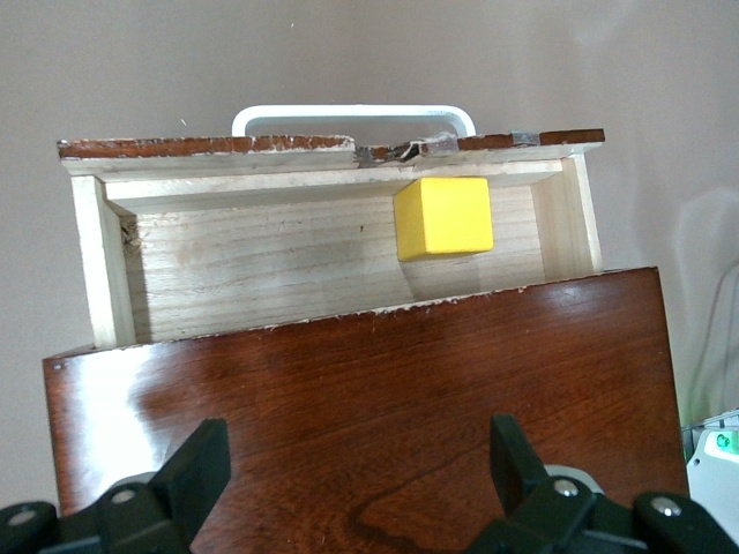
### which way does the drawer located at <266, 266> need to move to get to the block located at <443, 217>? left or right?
right

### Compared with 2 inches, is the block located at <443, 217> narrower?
no

